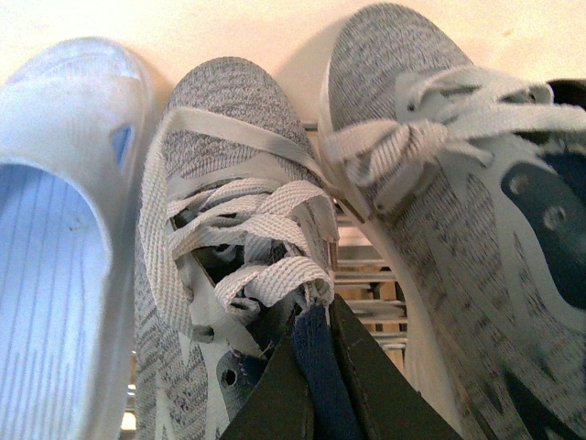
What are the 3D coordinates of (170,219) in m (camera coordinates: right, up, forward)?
(-0.034, 0.001, 0.103)

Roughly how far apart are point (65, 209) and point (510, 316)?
7.74 inches

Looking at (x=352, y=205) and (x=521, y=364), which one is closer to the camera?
(x=521, y=364)

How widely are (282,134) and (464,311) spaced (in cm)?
9.1

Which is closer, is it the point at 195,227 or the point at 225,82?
the point at 195,227

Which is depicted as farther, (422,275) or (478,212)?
(422,275)

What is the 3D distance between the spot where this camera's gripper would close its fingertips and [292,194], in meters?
0.032

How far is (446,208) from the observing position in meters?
0.118

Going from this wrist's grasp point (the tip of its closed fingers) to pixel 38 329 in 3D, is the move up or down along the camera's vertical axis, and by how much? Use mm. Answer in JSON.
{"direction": "down", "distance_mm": 25}

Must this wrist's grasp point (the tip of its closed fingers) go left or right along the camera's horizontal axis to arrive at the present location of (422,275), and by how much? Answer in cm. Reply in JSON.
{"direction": "right", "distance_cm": 3.9}

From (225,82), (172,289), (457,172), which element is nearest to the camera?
(172,289)

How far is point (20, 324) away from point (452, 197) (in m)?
0.191

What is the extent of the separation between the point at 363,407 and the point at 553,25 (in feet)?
0.845

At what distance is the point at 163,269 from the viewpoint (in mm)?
94

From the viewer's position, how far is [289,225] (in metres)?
0.094

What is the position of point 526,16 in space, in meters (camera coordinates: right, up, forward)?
(0.136, 0.120, 0.210)

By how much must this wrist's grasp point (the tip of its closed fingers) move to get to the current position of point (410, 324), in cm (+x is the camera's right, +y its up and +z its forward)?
(4.1, -1.9, 5.1)

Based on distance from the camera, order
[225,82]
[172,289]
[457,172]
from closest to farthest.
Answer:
[172,289], [457,172], [225,82]

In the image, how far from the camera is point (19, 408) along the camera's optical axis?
15.3 cm

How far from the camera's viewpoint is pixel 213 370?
8.8cm

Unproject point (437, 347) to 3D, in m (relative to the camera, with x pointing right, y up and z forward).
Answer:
(0.051, -0.043, 0.127)

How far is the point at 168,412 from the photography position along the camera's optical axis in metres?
0.097

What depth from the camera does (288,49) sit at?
0.217 m

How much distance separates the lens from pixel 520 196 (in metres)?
0.095

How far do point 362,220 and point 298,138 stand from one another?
4.8cm

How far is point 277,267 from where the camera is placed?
0.083 metres

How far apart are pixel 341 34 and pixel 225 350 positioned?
0.570 feet
